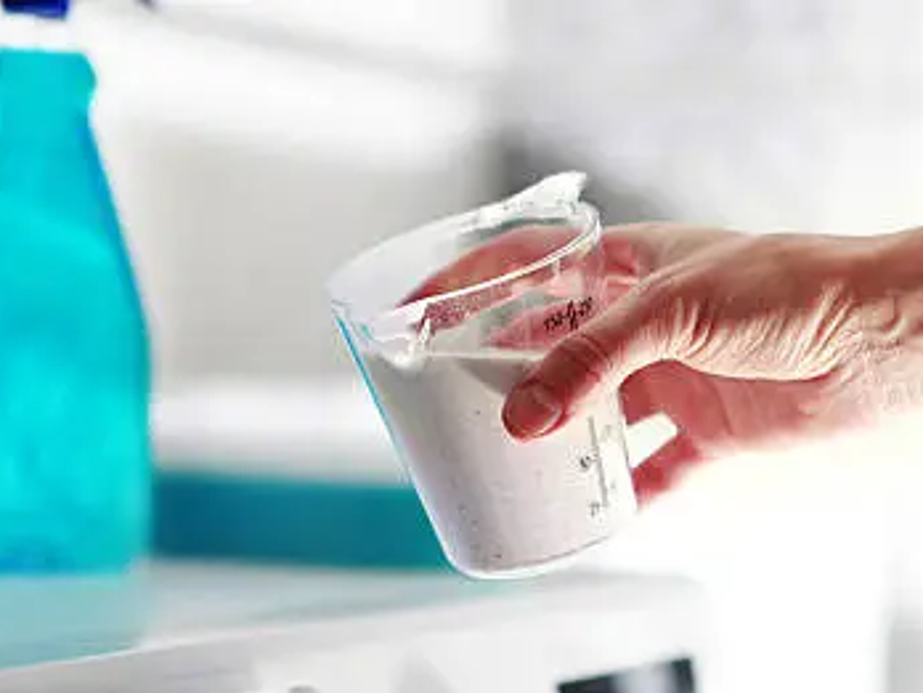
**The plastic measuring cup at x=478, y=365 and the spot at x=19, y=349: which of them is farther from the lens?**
the spot at x=19, y=349

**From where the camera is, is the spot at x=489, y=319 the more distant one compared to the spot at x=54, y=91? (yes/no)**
no

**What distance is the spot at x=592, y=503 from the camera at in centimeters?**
about 100.5 cm

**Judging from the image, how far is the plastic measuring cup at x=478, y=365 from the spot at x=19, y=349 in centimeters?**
about 40.0 cm

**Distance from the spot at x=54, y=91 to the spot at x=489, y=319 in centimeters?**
about 40.9 cm

